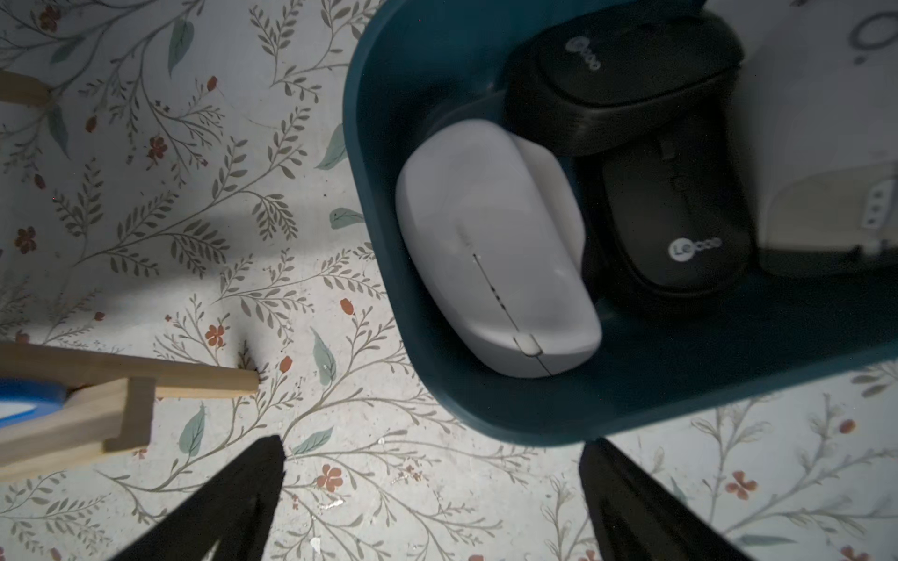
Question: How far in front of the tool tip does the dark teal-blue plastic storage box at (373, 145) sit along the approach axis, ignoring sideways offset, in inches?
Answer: 2.9 in.

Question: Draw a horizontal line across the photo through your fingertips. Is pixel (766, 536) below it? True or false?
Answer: True.

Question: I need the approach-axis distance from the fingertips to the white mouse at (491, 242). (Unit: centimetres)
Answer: 4.4 cm.

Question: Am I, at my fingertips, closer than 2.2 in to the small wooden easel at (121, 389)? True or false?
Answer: False.

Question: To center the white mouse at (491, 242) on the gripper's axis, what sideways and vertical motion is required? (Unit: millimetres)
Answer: 19 mm to the right / 47 mm up.

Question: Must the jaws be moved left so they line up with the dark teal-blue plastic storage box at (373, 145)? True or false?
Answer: True.

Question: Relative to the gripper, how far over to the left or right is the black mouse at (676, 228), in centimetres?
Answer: 10.4 cm to the right.

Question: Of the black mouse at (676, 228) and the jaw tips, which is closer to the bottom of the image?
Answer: The jaw tips.

